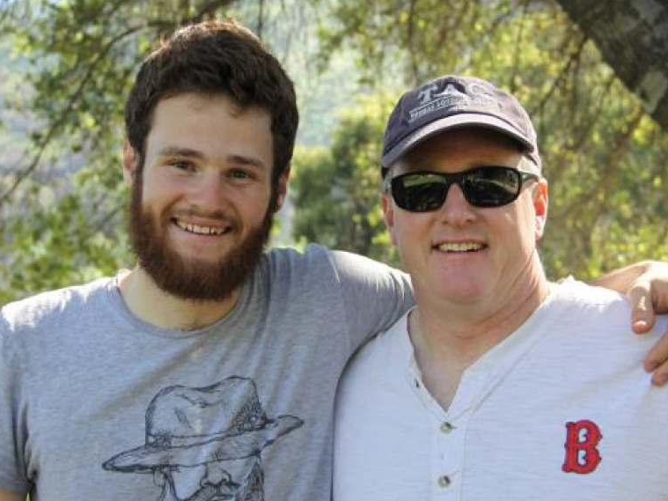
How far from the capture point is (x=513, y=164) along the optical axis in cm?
277

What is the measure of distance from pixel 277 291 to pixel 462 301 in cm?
65

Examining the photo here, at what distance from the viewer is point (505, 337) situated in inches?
109

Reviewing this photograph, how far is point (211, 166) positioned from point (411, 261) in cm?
62

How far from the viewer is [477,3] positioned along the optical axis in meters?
7.58

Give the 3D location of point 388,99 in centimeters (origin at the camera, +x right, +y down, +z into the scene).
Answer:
(44, -123, 866)

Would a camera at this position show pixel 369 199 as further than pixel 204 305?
Yes

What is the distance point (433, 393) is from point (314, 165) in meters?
20.5

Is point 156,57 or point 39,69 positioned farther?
point 39,69

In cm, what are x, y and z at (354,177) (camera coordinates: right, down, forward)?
(36, -132, 1916)

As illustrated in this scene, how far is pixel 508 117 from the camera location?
2750 mm

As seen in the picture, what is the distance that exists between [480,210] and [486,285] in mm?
193

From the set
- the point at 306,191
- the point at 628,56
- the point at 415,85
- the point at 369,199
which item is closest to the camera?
the point at 628,56

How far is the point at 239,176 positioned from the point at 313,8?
4546 millimetres

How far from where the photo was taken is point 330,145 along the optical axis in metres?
23.0

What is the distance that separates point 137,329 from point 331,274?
2.05 feet

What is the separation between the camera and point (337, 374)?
3.01 m

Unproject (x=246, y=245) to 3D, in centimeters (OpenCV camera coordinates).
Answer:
(-25, -1, 301)

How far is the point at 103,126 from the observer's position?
7.08 metres

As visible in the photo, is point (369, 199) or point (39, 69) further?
point (369, 199)

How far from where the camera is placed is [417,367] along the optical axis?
2.83 meters

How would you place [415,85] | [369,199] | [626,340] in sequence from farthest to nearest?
[369,199]
[415,85]
[626,340]

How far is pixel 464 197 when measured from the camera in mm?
2736
